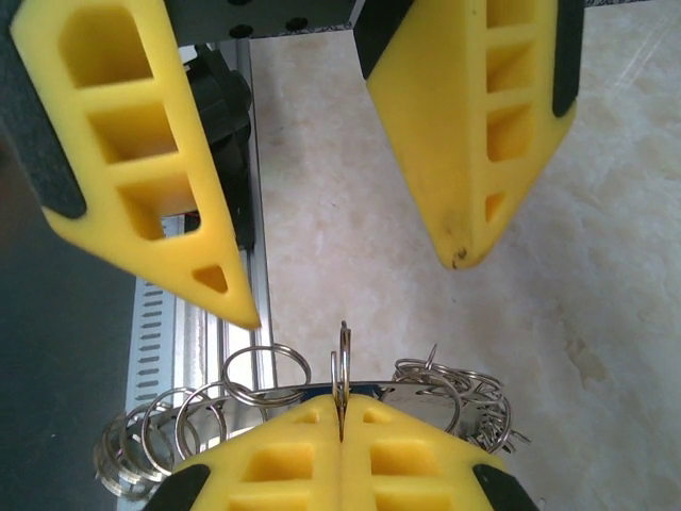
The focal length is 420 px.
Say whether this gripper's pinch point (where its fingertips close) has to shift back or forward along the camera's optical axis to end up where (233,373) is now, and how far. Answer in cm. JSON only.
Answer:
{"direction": "forward", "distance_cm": 27.6}

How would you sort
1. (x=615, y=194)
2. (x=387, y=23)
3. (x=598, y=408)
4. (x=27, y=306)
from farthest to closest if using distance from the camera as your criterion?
(x=615, y=194) > (x=27, y=306) > (x=598, y=408) > (x=387, y=23)

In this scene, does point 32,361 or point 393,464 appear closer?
point 393,464

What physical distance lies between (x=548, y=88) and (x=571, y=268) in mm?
392

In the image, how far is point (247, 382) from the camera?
0.36 meters

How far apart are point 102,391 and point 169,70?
1.246ft

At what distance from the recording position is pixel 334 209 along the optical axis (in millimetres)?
453

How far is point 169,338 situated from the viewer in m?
0.38

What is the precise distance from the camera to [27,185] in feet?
1.53

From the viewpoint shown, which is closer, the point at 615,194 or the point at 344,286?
the point at 344,286

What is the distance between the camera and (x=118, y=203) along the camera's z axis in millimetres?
63

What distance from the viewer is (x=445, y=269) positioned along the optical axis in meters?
0.42

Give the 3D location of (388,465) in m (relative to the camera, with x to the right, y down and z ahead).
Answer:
(0.008, 0.036, 0.072)

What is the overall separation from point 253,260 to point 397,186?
0.582 ft

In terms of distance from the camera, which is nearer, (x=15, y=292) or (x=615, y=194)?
(x=15, y=292)

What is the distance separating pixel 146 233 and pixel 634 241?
50.0 cm

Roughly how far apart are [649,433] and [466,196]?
38.3cm

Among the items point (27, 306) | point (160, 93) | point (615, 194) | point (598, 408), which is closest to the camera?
point (160, 93)

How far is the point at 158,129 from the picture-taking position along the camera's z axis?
0.07m

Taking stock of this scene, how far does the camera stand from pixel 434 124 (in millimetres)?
90

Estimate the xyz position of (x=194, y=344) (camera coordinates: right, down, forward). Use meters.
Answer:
(-0.134, 0.077, 0.382)

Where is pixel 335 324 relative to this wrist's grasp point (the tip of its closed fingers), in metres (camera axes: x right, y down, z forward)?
(-0.005, 0.024, 0.298)

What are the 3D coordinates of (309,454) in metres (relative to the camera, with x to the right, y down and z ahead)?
(-0.005, 0.032, 0.070)

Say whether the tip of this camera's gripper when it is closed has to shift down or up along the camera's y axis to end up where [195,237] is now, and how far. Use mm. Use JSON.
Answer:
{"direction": "up", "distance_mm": 39}

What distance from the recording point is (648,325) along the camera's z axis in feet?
1.28

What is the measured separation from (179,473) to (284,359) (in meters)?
0.32

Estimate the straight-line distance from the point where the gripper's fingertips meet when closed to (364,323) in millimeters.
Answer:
300
